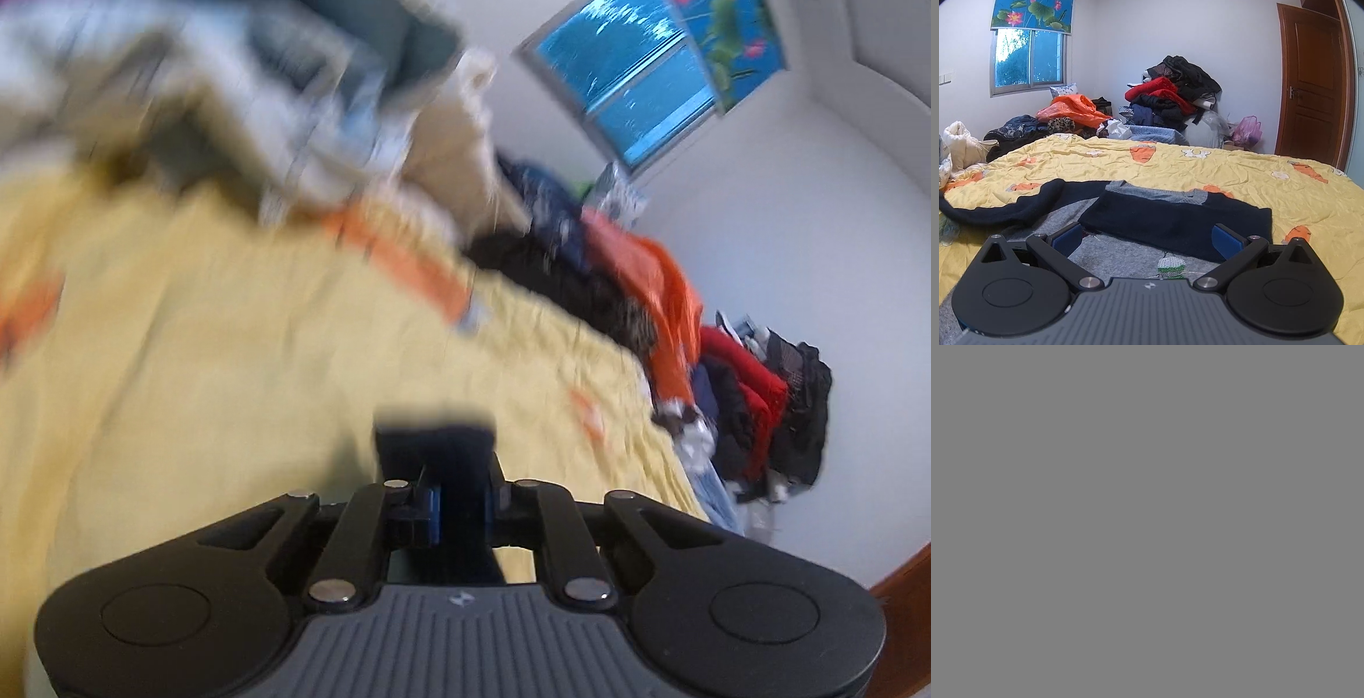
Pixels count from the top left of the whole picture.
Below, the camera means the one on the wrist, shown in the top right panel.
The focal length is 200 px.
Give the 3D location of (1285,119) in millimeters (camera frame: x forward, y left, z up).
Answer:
(1841, -1511, 615)

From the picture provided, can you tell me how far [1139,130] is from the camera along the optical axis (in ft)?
3.514

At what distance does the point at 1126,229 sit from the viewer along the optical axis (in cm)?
27.9

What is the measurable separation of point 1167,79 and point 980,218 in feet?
6.120

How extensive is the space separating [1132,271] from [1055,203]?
22.2cm

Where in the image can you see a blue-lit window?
[1027,61]

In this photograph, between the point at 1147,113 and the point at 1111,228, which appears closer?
the point at 1111,228

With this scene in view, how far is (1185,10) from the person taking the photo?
192.7 centimetres

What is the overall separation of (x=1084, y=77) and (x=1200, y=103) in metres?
1.841

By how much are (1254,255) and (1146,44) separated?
9.284 feet

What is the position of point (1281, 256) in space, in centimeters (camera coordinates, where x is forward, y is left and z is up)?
(6.5, -5.4, -3.5)

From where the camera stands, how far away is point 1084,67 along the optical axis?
2608mm

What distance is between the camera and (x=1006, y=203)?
0.354 metres

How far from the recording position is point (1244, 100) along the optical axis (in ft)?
6.729

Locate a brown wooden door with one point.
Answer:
(1313, 86)

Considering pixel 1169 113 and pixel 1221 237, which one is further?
pixel 1169 113

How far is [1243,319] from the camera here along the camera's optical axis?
1.47 inches

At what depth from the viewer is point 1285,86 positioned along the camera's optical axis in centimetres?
173.3

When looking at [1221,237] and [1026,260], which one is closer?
[1026,260]
